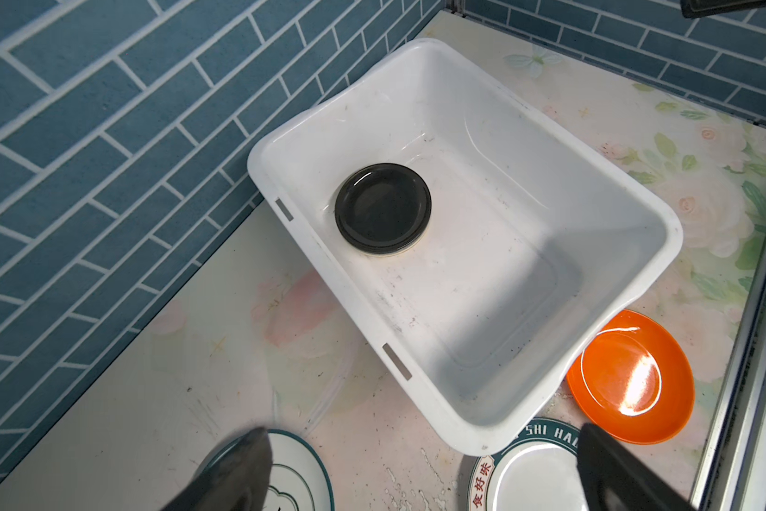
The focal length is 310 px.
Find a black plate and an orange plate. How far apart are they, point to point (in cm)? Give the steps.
Black plate: at (383, 203), depth ~ 49.5 cm
Orange plate: at (630, 378), depth ~ 39.8 cm
Gap across the image ~ 39.8 cm
Depth gap = 49.5 - 39.8 = 9.7 cm
Distance = sqrt(gap across the image**2 + depth gap**2) = sqrt(39.8**2 + 9.7**2) = 41.0 cm
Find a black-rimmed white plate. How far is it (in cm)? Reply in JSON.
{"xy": [528, 477], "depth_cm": 36.3}
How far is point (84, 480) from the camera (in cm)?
39.7
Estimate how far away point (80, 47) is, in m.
0.291
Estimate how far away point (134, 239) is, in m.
0.412
